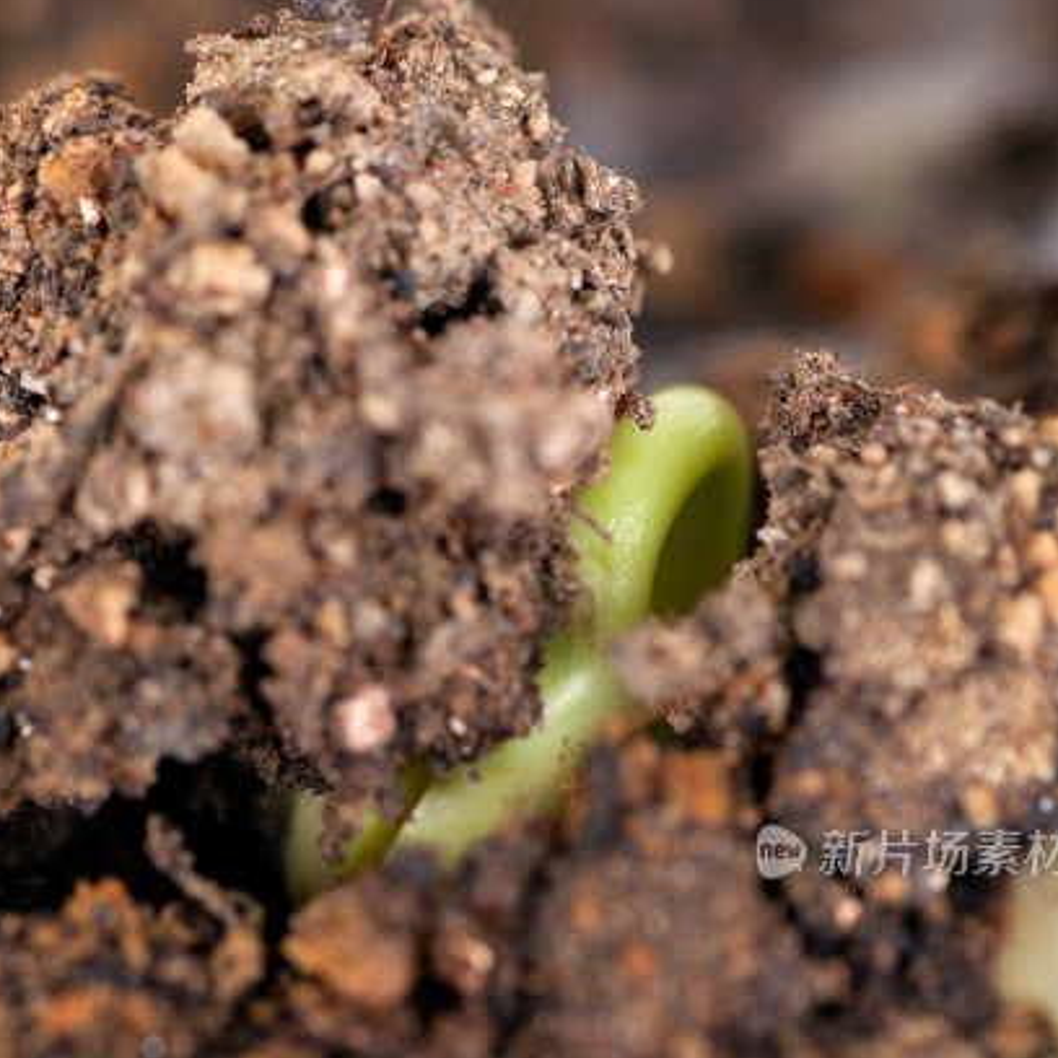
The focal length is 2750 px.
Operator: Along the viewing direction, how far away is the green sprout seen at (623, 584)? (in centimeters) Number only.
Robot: 6.8
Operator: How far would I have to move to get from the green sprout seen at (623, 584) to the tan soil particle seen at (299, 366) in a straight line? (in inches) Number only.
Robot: 0.5
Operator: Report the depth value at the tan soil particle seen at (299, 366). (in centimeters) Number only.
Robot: 6.0
